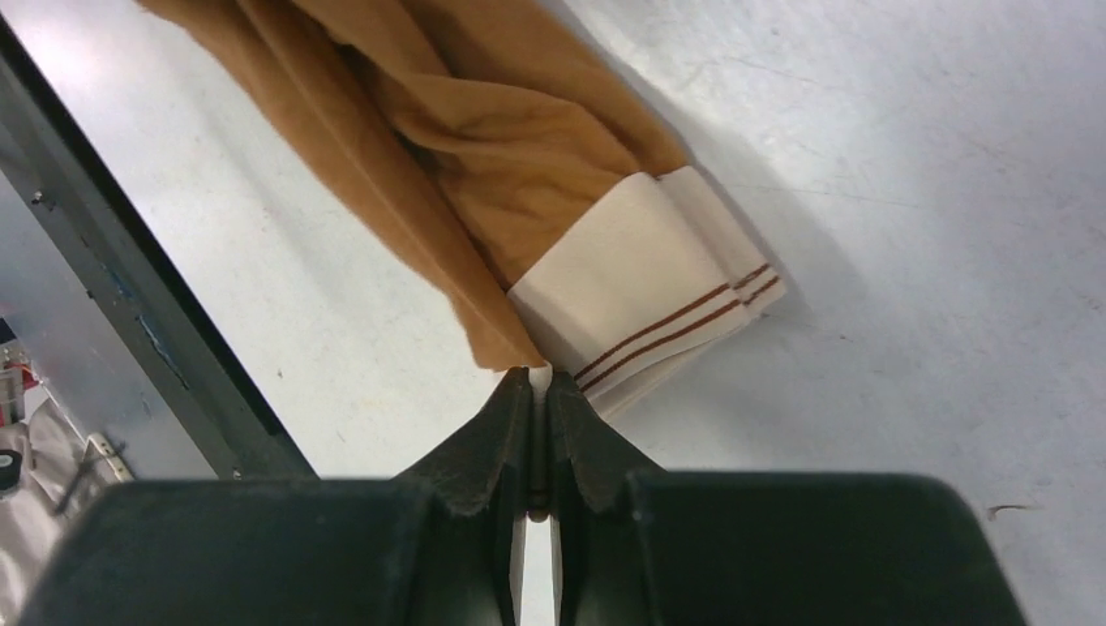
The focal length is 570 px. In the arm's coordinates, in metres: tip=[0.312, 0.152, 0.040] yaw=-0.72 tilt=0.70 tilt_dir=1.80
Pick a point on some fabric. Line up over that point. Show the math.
Fabric: at (466, 124)
Where the gripper would land: (591, 336)
Offset right in the picture ~ -0.033 m
Offset up in the picture ~ 0.060 m
Picture right, in the arm's axes = (cos(yaw), sin(yaw)) = (cos(-0.72), sin(-0.72)) = (0.752, -0.659)
Picture up, in the arm's axes = (-sin(yaw), cos(yaw)) = (0.659, 0.752)
Move = offset right * picture right + offset up * picture up = -0.033 * (0.752, -0.659) + 0.060 * (0.659, 0.752) = (0.015, 0.067) m
Goal = tip + move = (0.312, 0.152) + (0.015, 0.067) = (0.327, 0.219) m
Distance to move = sqrt(0.015**2 + 0.067**2) = 0.069 m
Lined up already (within 0.02 m)? 0.069 >= 0.02, so no
